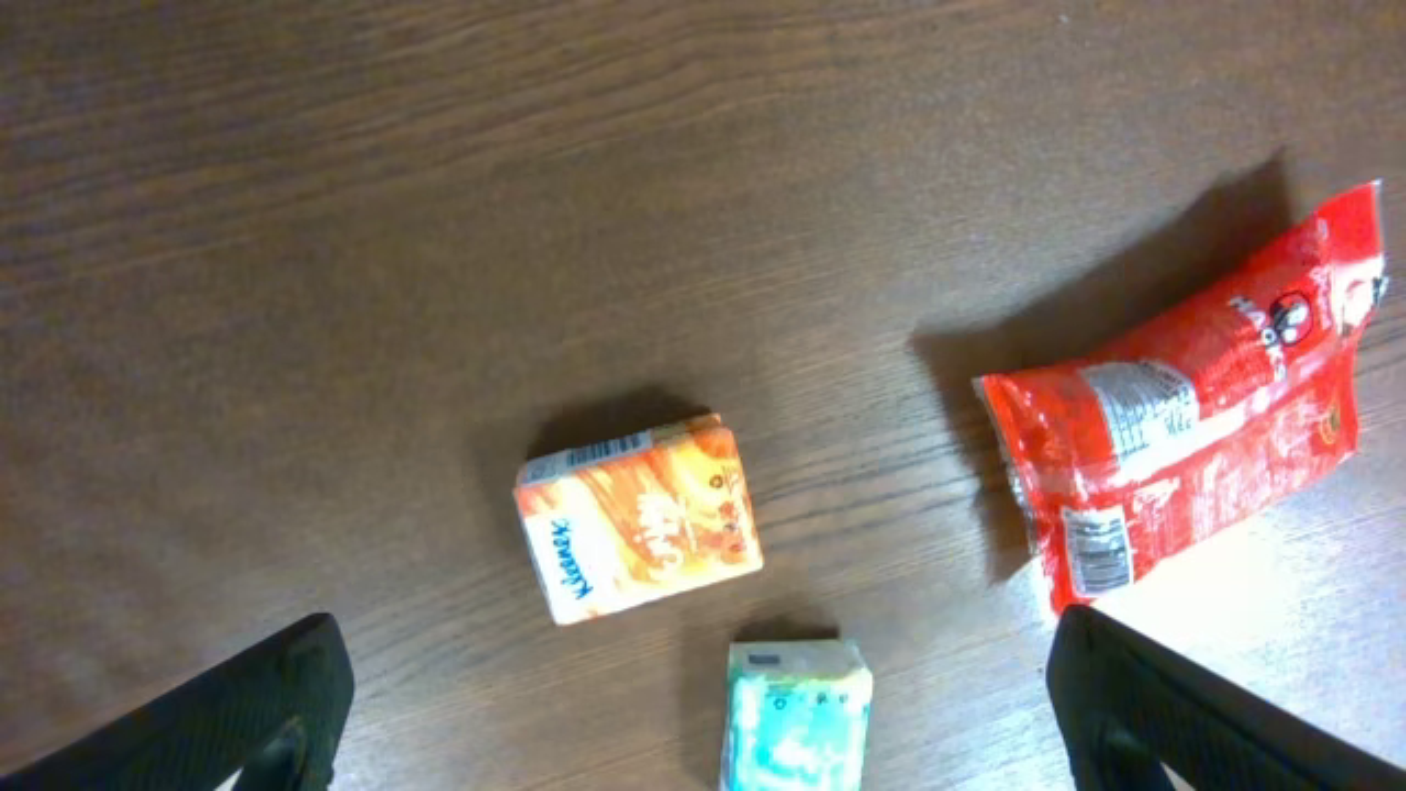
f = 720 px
how far away is the teal tissue pack from the camera in this shot
[millimeters] Leave out the unit. 264
how far away is the orange box from the camera in this shot
[millimeters] Leave out the unit. 240
how far away is the red bag from the camera in this shot
[millimeters] Leave out the unit. 240
Taking depth into account, what's the distance between the red bag located at (1198, 383) and the teal tissue pack located at (796, 715) (millimeters)? Leave out the unit. 183
